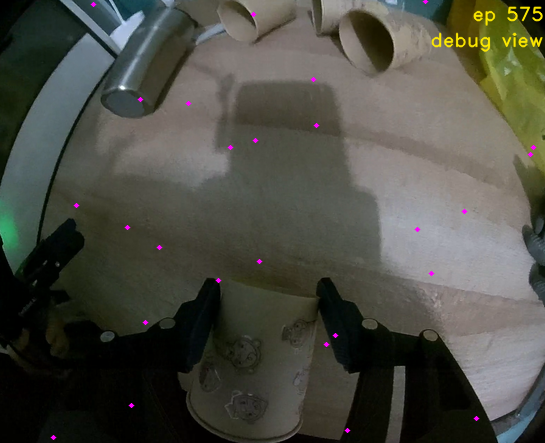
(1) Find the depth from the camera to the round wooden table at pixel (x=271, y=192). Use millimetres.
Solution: 173 mm
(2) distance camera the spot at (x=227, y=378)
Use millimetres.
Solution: 86 mm
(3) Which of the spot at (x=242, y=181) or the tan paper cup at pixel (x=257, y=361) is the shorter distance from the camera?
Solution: the tan paper cup at pixel (x=257, y=361)
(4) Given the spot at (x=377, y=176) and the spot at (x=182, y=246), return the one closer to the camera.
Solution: the spot at (x=377, y=176)
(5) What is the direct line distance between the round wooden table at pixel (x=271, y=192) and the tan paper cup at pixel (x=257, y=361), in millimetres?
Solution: 125 mm
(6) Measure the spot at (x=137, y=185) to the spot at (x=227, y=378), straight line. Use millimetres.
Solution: 215 mm
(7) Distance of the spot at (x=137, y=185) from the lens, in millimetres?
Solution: 207 mm
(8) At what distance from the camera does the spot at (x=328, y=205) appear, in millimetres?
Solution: 163 mm
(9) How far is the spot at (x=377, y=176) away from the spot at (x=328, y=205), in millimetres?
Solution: 46 mm
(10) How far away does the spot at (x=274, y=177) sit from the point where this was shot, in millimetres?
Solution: 175 mm
